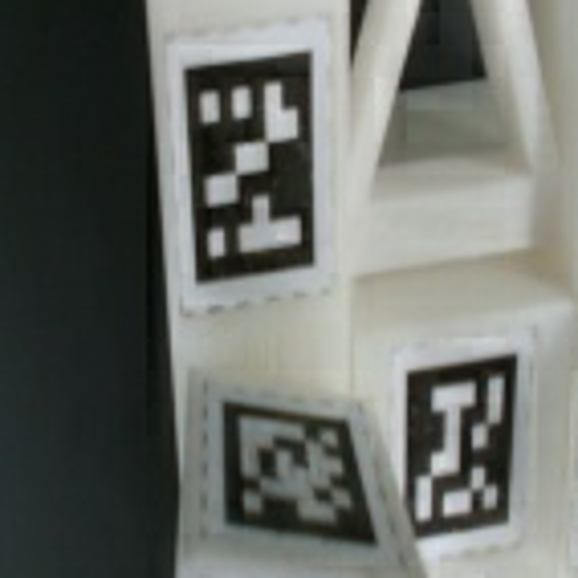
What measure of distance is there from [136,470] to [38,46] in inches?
3.39

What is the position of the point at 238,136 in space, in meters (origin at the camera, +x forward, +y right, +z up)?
(0.105, -0.008, 0.014)

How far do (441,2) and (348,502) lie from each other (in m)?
0.134

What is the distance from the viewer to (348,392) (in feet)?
0.385

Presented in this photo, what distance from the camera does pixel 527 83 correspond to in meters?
0.119

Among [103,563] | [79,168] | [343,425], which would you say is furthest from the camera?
[103,563]

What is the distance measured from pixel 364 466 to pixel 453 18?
12.8 centimetres

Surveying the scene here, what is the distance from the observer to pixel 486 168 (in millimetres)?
125

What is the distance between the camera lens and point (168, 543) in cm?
23.0

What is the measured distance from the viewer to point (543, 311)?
0.394 ft

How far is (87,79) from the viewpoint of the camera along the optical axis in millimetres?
194

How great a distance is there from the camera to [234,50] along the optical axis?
0.336 ft

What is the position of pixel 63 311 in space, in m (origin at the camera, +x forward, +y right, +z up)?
(0.208, -0.074, -0.004)

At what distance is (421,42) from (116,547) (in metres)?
0.143

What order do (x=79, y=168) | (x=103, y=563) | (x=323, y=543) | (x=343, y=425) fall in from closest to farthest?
(x=323, y=543), (x=343, y=425), (x=79, y=168), (x=103, y=563)

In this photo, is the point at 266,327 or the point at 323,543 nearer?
the point at 323,543

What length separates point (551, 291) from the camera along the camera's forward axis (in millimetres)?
121

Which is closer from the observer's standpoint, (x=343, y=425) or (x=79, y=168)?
(x=343, y=425)

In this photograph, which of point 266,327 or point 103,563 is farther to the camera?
point 103,563

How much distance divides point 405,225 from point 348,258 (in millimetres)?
15

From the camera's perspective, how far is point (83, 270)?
20.6 cm

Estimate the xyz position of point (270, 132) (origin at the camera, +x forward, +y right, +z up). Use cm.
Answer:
(10.6, -0.3, 1.4)
